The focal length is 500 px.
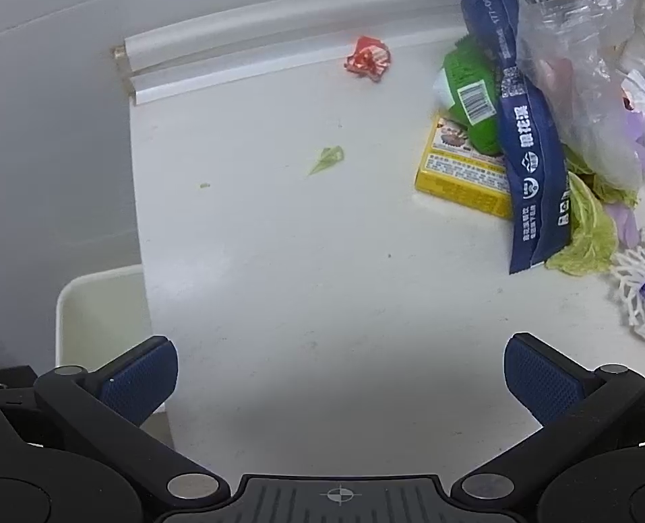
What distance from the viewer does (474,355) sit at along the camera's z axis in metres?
0.330

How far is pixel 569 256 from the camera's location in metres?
0.347

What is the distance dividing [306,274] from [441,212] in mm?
115

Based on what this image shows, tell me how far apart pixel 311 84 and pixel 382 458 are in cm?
32.2

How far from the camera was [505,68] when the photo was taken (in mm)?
296

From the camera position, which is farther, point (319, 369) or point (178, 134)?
point (178, 134)

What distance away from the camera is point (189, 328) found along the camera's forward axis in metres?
0.340

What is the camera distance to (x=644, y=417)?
7.5 centimetres

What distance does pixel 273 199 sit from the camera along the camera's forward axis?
1.265 feet

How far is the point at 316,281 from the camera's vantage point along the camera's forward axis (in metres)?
0.356

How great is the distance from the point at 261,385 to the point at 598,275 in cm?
26.6

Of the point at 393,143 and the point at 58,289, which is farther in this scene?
the point at 58,289

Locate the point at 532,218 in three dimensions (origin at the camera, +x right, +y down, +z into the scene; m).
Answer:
(0.147, -0.029, 0.331)

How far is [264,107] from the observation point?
16.80 inches

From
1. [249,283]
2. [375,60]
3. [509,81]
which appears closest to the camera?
[509,81]

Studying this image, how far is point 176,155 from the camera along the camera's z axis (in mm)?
405

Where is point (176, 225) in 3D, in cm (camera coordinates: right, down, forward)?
(-11.3, -2.7, 37.6)

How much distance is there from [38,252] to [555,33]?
639 mm

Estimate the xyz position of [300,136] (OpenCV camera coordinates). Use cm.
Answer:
(-1.9, -10.5, 41.3)

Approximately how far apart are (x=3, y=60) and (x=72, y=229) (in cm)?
27.2

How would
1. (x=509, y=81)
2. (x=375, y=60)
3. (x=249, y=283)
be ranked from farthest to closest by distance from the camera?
(x=375, y=60)
(x=249, y=283)
(x=509, y=81)

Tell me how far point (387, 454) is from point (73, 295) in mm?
527

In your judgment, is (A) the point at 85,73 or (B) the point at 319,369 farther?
(A) the point at 85,73
